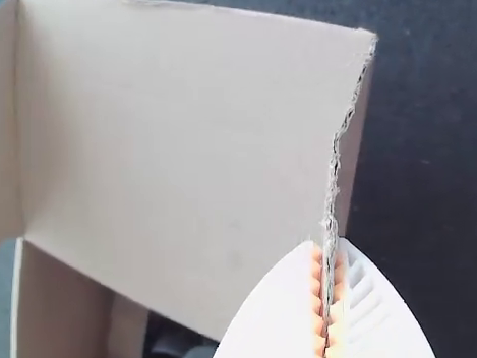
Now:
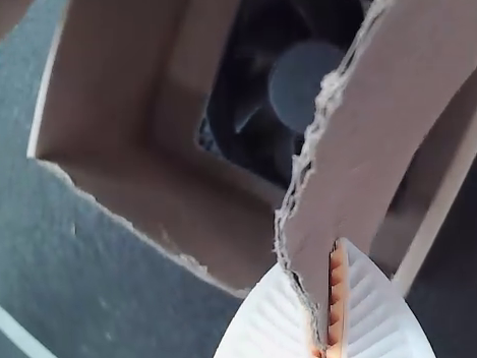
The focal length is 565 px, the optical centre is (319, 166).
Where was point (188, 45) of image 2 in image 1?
[119, 327]
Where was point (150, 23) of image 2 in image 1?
[83, 317]
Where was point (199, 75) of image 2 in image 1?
[132, 352]
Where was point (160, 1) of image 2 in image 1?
[87, 299]
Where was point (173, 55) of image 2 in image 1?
[109, 334]
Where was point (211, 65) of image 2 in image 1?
[139, 345]
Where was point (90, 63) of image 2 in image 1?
out of view
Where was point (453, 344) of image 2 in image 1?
out of view
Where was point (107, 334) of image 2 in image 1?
out of view
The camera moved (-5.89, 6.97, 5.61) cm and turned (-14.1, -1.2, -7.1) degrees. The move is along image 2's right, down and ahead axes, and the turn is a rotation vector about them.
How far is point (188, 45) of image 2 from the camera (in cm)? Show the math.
Same point in image 1: (119, 327)
Lens distortion: too large to triangulate
Depth ≈ 28.7 cm
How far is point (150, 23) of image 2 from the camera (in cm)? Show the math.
Same point in image 1: (83, 317)
Lens distortion: too large to triangulate
Depth ≈ 26.3 cm
